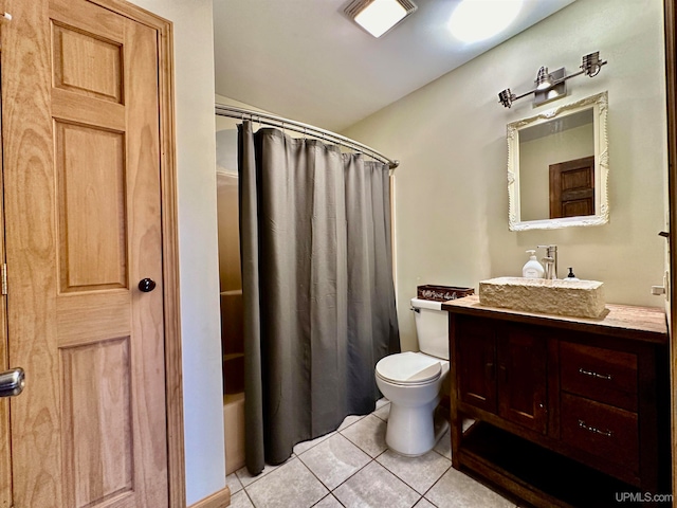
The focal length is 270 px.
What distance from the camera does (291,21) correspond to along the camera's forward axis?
147cm

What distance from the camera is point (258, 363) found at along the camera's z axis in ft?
4.55

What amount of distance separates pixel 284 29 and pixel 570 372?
217 cm

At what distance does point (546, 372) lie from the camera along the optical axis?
3.67 ft

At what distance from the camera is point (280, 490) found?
1276 millimetres

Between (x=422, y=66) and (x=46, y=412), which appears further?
(x=422, y=66)

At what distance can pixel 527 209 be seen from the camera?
1.58 m

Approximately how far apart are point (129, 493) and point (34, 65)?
149 cm

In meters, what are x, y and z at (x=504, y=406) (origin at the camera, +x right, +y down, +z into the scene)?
(0.76, 0.70, 1.24)

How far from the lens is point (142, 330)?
1021 millimetres

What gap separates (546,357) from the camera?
112cm

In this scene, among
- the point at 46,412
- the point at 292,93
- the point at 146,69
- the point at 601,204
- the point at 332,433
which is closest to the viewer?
the point at 46,412

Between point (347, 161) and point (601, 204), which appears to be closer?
point (601, 204)

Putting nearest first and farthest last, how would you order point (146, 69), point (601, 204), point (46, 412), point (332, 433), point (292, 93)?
point (46, 412) < point (146, 69) < point (601, 204) < point (332, 433) < point (292, 93)

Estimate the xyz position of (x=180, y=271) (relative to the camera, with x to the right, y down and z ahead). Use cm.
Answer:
(-65, 7, 110)

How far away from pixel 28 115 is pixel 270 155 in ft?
2.87

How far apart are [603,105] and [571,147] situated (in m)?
0.21

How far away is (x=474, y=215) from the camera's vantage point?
1.80 metres

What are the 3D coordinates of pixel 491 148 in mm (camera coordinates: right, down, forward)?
(969, -667, 1711)

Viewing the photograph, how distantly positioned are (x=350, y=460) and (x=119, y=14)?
2213 mm

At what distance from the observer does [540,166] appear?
1540 mm

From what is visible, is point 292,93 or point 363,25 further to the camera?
point 292,93

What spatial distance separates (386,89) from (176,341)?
215cm
